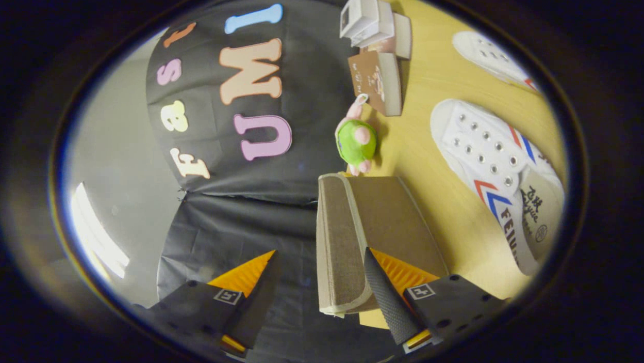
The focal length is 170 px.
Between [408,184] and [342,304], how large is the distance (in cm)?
28.6

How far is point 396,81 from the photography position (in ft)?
0.848

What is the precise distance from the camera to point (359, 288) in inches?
5.62

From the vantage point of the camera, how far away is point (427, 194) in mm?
259

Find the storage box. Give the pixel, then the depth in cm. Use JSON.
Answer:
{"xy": [381, 222], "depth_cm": 23.3}

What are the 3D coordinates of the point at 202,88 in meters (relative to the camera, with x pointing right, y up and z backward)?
(-0.641, 0.580, -0.596)

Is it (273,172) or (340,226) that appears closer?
(340,226)

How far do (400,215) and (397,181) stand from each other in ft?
0.347

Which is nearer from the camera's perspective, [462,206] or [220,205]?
[462,206]

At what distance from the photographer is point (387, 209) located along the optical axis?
257 mm

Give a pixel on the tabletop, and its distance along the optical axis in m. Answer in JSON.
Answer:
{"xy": [438, 82], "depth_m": 0.179}

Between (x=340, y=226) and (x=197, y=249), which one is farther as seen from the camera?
(x=197, y=249)

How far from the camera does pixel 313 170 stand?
3.337ft

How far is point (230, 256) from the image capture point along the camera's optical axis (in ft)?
2.647

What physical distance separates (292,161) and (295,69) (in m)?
0.588

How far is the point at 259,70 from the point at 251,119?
301 mm

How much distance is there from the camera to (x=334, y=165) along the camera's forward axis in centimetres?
98.6

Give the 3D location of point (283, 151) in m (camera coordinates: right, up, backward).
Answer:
(-0.218, 0.195, -0.928)

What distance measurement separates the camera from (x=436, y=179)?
0.237 metres
